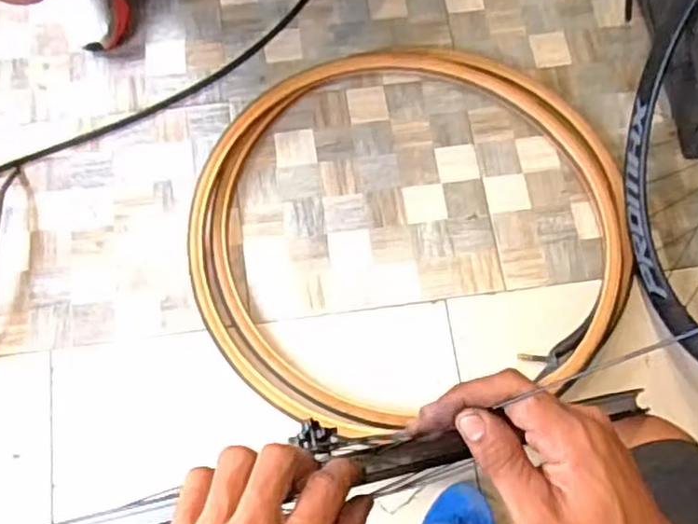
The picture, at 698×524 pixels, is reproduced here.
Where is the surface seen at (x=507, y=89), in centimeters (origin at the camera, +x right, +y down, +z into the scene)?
(27.0, -28.9, 122.1)

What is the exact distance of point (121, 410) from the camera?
1.022 m

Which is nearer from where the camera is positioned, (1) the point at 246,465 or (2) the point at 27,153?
(1) the point at 246,465

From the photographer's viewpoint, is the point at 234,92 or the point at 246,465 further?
the point at 234,92

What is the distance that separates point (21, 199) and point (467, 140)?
71.5 cm

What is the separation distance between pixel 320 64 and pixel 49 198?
1.625 feet

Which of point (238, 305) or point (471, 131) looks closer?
point (238, 305)

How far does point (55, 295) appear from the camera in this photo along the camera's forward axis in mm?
1095

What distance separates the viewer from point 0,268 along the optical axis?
110.0 centimetres

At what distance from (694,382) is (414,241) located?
47.6cm

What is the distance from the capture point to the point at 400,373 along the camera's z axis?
1059 mm

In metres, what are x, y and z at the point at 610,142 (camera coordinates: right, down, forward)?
(0.427, -0.193, 1.156)

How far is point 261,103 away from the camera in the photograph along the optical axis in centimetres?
121.4

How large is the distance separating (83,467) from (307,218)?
19.61 inches

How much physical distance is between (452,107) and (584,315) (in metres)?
0.414

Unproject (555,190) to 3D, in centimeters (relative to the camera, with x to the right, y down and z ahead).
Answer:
(33.7, -11.4, 115.2)

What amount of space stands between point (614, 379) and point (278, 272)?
1.749ft

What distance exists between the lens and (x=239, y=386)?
102.9 centimetres

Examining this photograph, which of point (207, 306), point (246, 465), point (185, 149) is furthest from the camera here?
point (185, 149)

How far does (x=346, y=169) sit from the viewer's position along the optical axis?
3.851 feet

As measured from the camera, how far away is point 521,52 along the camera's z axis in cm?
125.6

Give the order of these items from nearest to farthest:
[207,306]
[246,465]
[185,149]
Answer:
1. [246,465]
2. [207,306]
3. [185,149]

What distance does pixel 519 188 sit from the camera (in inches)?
45.52
